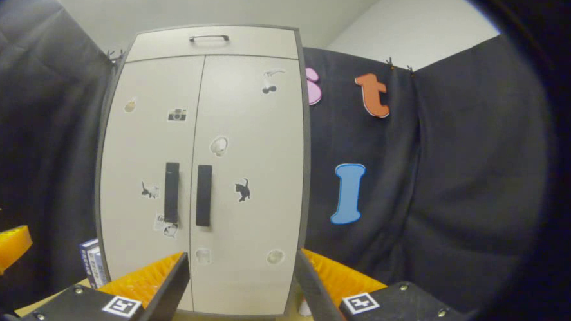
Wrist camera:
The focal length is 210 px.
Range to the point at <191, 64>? 45.4 centimeters.
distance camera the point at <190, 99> 44.4 centimeters.
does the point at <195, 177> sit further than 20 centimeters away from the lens Yes.
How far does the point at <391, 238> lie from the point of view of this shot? 98.3 centimeters.
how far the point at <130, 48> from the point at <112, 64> 73.8 centimeters.
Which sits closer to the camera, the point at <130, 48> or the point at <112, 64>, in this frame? The point at <130, 48>.
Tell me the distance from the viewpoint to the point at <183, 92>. 44.2 centimeters.
